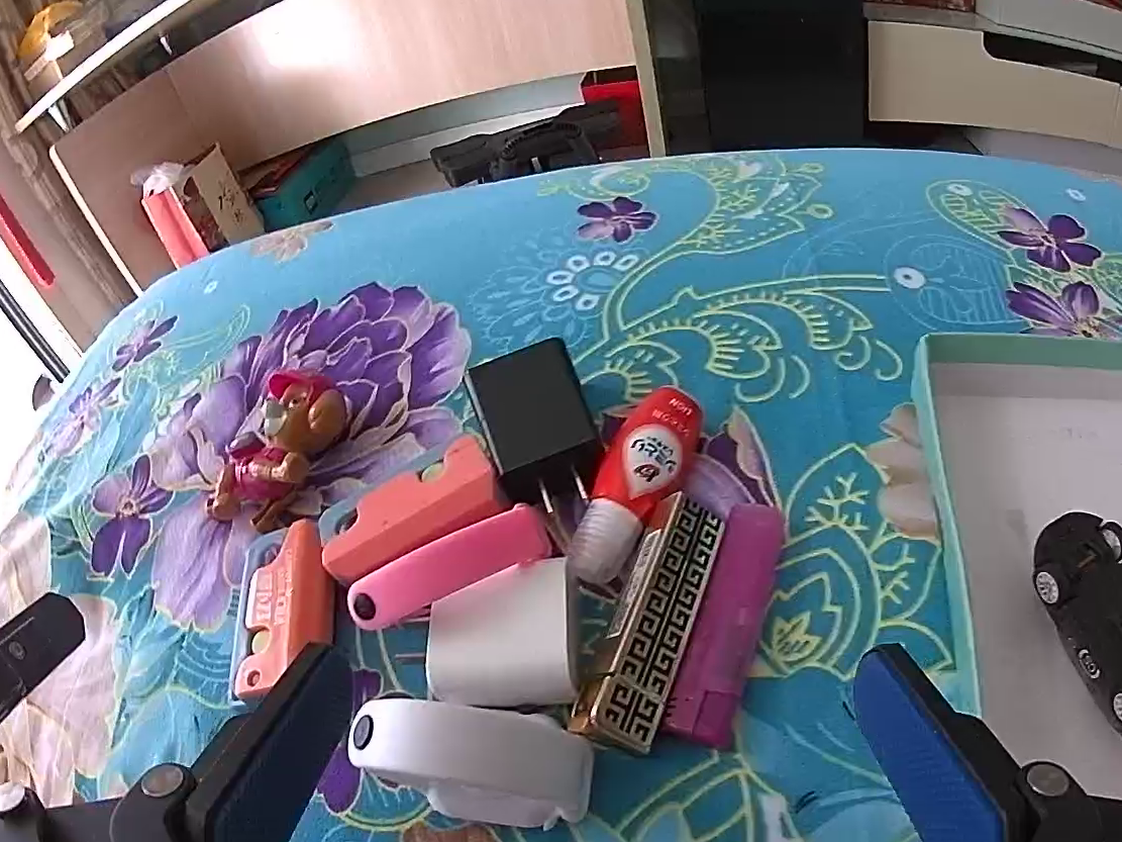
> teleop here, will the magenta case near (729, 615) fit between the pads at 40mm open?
yes
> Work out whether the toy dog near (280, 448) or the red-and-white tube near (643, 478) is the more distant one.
The toy dog is the farther one.
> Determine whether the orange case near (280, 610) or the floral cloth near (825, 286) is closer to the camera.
The orange case is closest.
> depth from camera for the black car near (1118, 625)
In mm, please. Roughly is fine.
That's 122mm.
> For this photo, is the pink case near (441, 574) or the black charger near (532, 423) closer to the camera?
The pink case, it seems.
